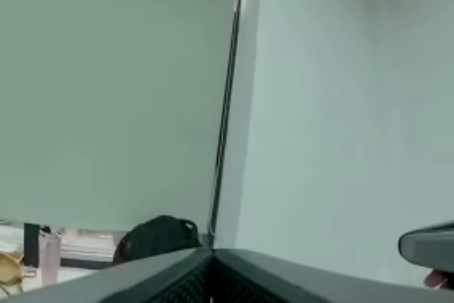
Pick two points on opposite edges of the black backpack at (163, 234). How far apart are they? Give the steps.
Actual size ~ 34.4 cm
Opposite edges: (118, 244), (196, 228)
Size in the image = sqrt((196 - 118)**2 + (244 - 228)**2) = 80 px
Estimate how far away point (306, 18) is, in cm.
125.2
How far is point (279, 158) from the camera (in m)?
1.125
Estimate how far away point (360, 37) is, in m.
1.426
